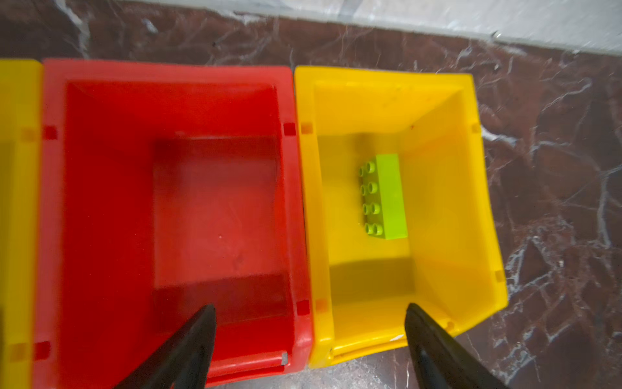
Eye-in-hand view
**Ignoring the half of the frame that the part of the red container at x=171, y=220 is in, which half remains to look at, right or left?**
Right.

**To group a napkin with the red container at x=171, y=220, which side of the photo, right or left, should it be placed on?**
Left.

